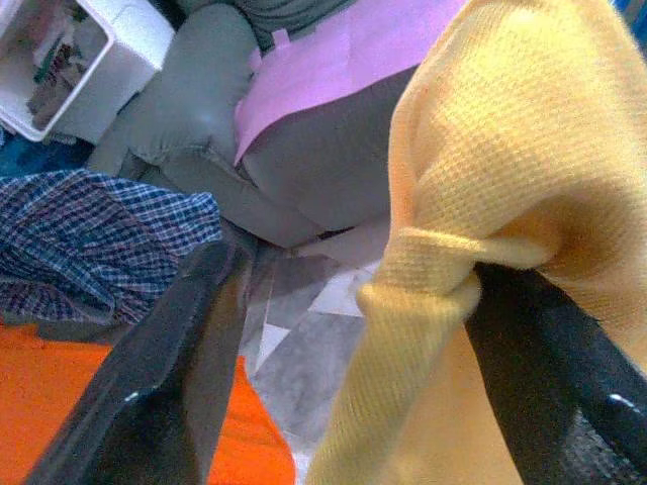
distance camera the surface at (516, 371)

7.2 centimeters

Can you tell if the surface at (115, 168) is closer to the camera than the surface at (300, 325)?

Yes

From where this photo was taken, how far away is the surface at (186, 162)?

85.8 centimeters

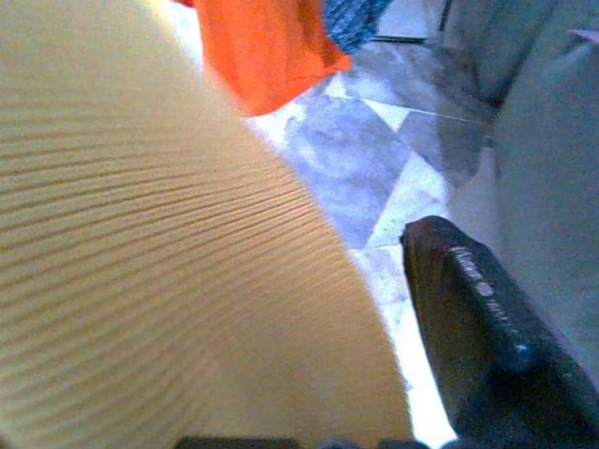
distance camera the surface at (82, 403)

5.6 centimeters

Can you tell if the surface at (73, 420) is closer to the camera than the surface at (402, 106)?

Yes

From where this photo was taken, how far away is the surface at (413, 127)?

98.4 centimeters

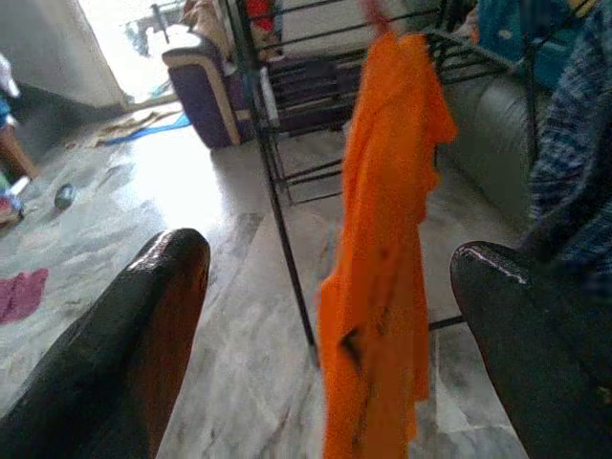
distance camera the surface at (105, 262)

125.8 centimeters

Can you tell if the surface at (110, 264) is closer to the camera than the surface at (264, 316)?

No

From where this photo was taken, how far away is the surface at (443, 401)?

75.2 centimeters

